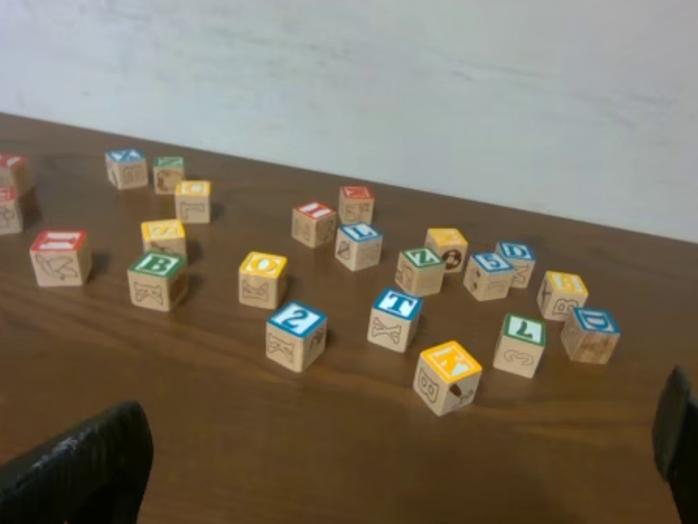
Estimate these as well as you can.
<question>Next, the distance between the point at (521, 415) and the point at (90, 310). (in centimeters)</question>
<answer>30.6 centimeters</answer>
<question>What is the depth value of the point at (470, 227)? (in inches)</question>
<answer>21.3 inches</answer>
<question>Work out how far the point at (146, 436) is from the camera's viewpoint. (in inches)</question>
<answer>3.8 inches</answer>
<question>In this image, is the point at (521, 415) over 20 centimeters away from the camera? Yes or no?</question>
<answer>Yes</answer>
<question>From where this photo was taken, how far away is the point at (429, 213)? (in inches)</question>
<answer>21.9 inches</answer>
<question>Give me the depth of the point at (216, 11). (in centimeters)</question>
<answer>56.4 centimeters</answer>
